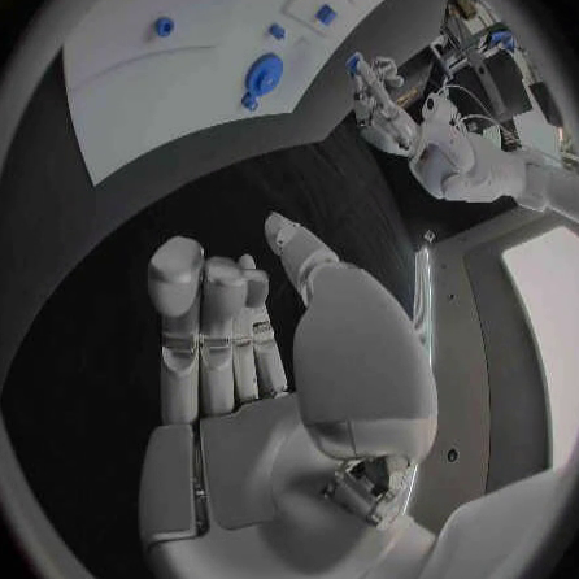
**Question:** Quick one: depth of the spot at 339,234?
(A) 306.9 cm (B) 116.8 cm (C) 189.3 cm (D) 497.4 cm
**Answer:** (B)

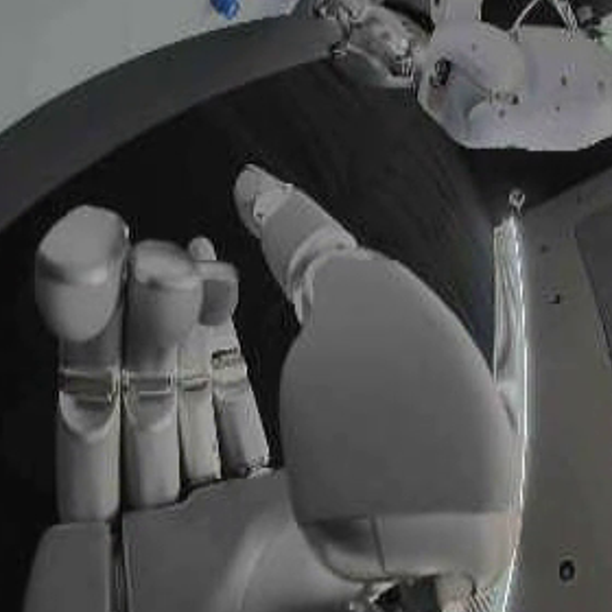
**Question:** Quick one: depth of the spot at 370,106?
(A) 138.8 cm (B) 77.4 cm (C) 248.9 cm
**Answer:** (A)

